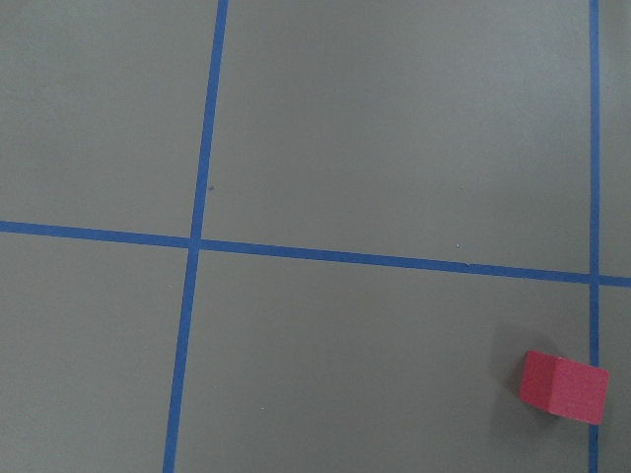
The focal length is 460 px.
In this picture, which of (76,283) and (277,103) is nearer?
(76,283)

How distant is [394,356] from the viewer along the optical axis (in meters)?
0.440

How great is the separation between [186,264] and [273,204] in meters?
0.100

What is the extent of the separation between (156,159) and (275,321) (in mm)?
194

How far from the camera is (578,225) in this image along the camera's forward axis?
1.546 ft

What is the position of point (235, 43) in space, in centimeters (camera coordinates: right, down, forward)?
(-8.1, -19.7, 46.2)

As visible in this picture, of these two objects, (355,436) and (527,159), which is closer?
(355,436)

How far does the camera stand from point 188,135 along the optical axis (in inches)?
17.62

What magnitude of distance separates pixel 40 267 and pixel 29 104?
6.21 inches

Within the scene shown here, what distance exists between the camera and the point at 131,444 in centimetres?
41.0

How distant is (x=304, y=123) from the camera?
1.505 feet

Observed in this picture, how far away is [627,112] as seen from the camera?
1.609ft

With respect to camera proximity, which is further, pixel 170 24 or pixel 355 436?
pixel 170 24

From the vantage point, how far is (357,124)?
0.463 meters

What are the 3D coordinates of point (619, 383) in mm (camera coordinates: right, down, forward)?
(305, 146, 456)

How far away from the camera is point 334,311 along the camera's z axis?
44.0 centimetres

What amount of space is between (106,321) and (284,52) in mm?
314

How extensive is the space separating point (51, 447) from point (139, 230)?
0.682 ft

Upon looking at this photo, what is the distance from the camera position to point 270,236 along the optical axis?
0.443 m

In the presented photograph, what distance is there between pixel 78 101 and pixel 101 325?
21.7cm

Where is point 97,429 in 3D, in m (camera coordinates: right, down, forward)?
(-0.196, 0.171, 0.410)
